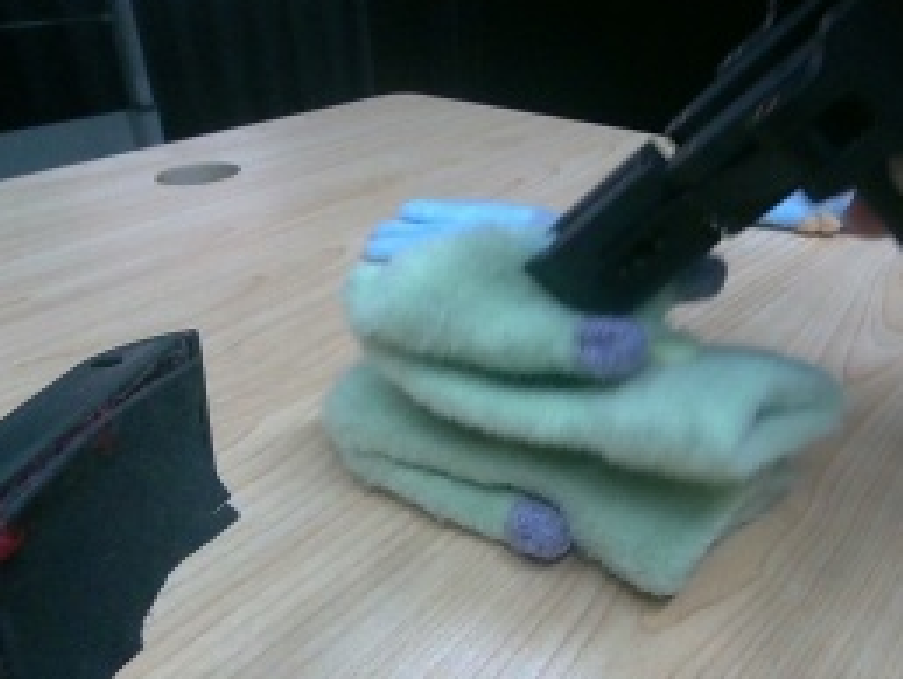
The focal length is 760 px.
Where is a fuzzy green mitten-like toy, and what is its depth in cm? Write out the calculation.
Location: (589, 435)
Edge pixels: (352, 327), (784, 459)
Size in the image = sqrt((784 - 352)**2 + (459 - 327)**2) = 452 px
Physical size ~ 10.0 cm
Distance from the camera = focal length * physical size / size in the image = 760 * 10.0 / 452 = 16.8 cm
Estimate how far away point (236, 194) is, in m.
0.424
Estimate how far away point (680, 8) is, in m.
0.916
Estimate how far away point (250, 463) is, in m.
0.212
